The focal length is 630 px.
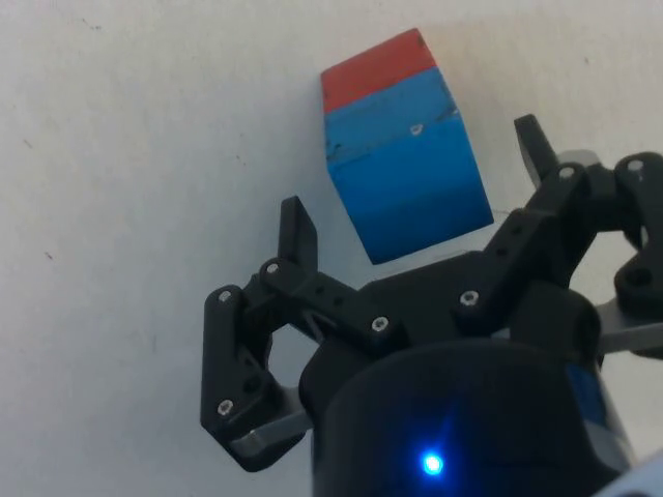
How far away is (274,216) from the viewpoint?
1.145 ft

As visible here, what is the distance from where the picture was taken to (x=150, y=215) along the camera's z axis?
34.6 centimetres

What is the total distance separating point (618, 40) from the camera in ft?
0.979

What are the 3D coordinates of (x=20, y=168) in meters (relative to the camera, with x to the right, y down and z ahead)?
(-0.161, -0.047, 0.326)

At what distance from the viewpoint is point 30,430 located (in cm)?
44.8

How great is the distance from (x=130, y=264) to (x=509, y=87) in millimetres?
228

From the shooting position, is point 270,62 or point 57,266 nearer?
point 270,62

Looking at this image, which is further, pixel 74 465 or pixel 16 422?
pixel 74 465

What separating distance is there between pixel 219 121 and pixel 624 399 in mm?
342

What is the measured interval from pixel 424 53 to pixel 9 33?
18.6cm

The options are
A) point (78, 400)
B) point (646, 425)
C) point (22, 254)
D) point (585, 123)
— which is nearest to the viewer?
point (585, 123)

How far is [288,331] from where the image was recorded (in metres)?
0.401

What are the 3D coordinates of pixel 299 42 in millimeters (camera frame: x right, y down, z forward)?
(-16, -100, 293)

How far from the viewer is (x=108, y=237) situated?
353 mm

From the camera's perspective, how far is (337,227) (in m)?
0.355

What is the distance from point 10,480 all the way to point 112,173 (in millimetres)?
293

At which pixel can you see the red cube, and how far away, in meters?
(375, 69), 0.268 meters

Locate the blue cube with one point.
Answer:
[406, 171]

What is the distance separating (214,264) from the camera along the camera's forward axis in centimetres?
36.7
